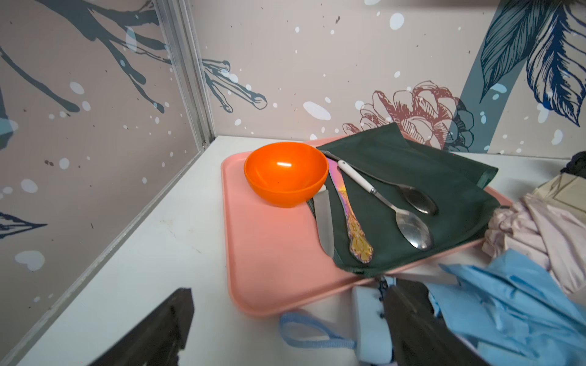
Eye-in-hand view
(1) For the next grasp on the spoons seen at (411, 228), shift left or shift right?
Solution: Right.
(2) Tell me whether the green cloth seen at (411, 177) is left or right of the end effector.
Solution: Right.
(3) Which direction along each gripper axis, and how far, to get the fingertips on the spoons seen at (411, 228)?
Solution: Right by 5.9 in, down by 3.0 in, forward by 5.4 in.
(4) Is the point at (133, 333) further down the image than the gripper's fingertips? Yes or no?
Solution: Yes.
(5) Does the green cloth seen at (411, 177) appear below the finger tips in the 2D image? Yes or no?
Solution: No.
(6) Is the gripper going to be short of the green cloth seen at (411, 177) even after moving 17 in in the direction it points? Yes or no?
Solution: No.
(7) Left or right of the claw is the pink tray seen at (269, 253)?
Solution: Left.
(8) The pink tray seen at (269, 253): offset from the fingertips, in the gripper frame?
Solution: Left by 0.9 in, down by 3.6 in, forward by 4.5 in.
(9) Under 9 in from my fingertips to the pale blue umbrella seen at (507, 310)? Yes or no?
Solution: Yes.
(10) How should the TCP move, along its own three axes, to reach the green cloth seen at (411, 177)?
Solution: Right by 7.5 in, down by 2.1 in, forward by 8.8 in.
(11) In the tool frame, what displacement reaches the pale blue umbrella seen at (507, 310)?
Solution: Right by 6.0 in, down by 2.1 in, forward by 1.0 in.
